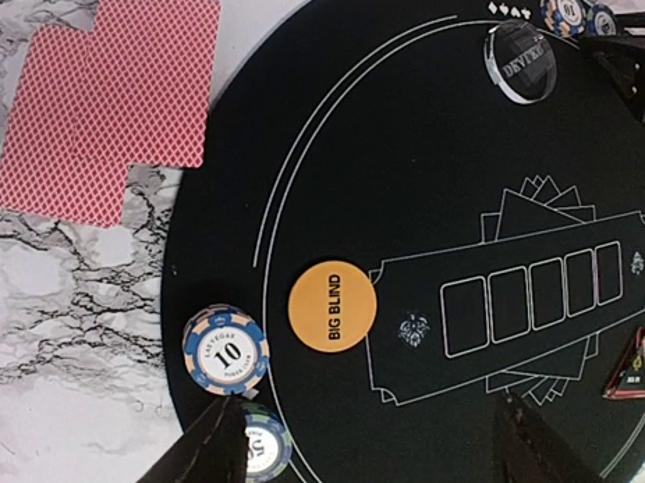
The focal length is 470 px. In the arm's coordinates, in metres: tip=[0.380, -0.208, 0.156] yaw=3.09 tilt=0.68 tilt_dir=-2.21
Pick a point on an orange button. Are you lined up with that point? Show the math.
Orange button: at (332, 306)
Where the gripper would land if it went straight down: (255, 318)
Gap right in the picture ≈ 0.042 m
Gap up in the picture ≈ 0.003 m
Picture right, in the arm's axes = (cos(yaw), sin(yaw)) = (cos(3.09), sin(3.09)) = (-0.999, 0.052)
Picture up, in the arm's axes = (-sin(yaw), cos(yaw)) = (-0.052, -0.999)
Move = gap right × picture right + gap up × picture up = 0.042 × (-0.999, 0.052) + 0.003 × (-0.052, -0.999) = (-0.042, -0.001) m
Target = tip + move = (0.380, -0.208) + (-0.042, -0.001) = (0.338, -0.209) m
Distance to move = √((-0.042)² + (-0.001)²) = 0.042 m
Lined up (within 0.02 m)? 0.042 ≥ 0.02, so no
